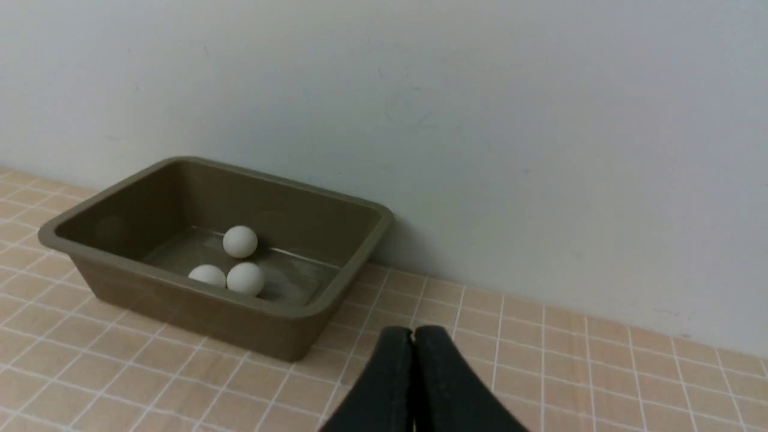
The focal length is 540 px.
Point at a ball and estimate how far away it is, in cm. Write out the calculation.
Location: (241, 240)
Opposite edges: (228, 230), (251, 254)
Apparent size = sqrt((251 - 228)**2 + (254 - 230)**2) = 33 px
Actual size ~ 4.0 cm
Distance = focal length * actual size / apparent size = 540 * 4.0 / 33 = 65.5 cm
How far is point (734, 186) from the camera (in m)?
0.532
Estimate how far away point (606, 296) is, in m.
0.628
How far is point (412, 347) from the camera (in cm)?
10.4
